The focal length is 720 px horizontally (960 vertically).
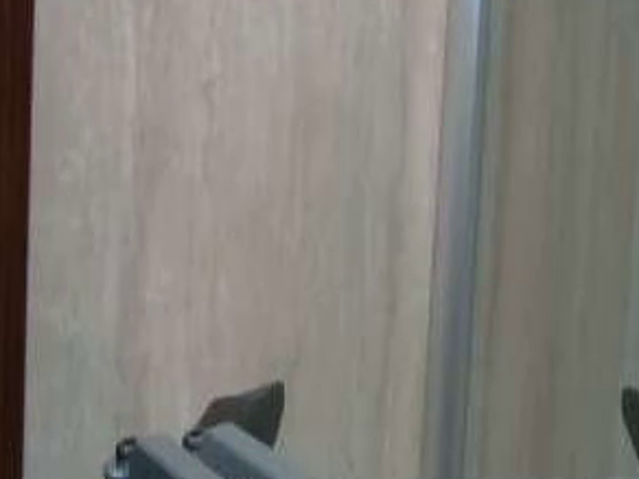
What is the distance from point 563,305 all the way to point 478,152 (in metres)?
0.172

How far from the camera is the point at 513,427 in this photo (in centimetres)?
85.2

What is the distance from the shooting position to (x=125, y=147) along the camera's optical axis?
55.7cm

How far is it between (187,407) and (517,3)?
50.5 cm

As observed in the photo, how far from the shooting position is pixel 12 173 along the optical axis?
46.8 cm

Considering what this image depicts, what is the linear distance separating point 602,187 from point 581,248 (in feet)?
0.192

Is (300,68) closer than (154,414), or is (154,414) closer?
(154,414)

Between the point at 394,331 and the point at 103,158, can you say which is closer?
the point at 103,158

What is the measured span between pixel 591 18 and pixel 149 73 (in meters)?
0.485

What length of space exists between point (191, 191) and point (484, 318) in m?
0.416

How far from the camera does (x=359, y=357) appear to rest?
2.661ft

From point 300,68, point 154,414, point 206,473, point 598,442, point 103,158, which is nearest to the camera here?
point 206,473

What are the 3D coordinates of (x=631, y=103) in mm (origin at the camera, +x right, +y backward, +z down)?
(342, -731, -111)

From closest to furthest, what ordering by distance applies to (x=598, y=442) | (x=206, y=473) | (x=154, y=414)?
(x=206, y=473) → (x=154, y=414) → (x=598, y=442)

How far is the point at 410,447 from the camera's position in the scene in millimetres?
903

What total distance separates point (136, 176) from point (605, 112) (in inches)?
19.58

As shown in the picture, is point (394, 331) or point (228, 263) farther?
point (394, 331)

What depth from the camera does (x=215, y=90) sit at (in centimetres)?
61.3

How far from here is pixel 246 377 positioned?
0.682 meters

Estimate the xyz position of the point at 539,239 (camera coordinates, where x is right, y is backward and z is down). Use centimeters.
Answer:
(26.2, -81.6, 0.0)

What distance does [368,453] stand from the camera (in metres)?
0.847

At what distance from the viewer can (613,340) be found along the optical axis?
76.2 cm

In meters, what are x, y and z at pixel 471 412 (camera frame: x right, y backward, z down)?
(0.194, -0.889, 0.162)
